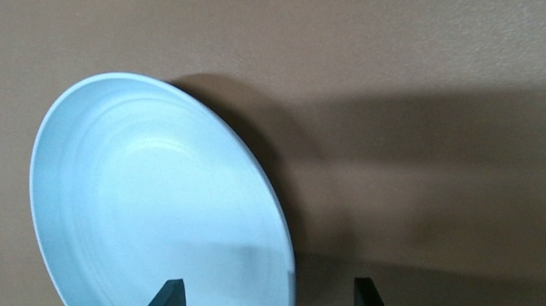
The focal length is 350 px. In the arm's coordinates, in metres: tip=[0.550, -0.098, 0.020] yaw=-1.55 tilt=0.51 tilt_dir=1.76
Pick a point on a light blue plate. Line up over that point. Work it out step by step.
Light blue plate: pixel (150, 195)
Where the gripper would land: (284, 276)
Gap right in the image ≈ -0.101 m
Gap up in the image ≈ 0.027 m
Image right, in the arm's axes = (cos(yaw), sin(yaw)) = (cos(-1.55), sin(-1.55)) = (0.021, -1.000)
Image up, in the arm's axes = (-sin(yaw), cos(yaw)) = (1.000, 0.021)
Move = gap right · image right + gap up · image up = -0.101 · (0.021, -1.000) + 0.027 · (1.000, 0.021) = (0.025, 0.102) m
Goal = tip + move = (0.550, -0.098) + (0.025, 0.102) = (0.575, 0.004) m
Length of the move = √(0.025² + 0.102²) = 0.105 m
Lined up to begin with (within 0.02 m)? 0.105 ≥ 0.02, so no
